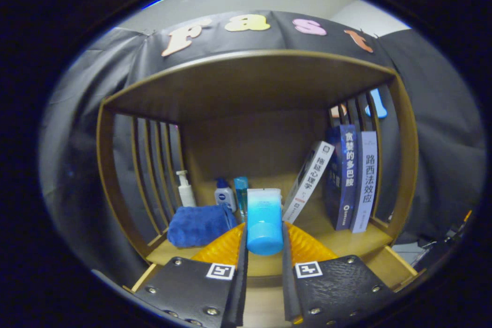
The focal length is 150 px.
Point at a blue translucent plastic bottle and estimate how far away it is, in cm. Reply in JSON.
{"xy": [264, 220], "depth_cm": 13.1}
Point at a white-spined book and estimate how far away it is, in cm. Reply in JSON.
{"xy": [308, 180], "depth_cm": 34.9}
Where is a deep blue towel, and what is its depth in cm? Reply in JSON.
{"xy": [199, 225], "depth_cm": 29.0}
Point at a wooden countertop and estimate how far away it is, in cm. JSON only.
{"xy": [337, 241], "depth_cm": 26.0}
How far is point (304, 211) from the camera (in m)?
0.436
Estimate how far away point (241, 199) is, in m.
0.444
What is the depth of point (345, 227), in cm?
29.7
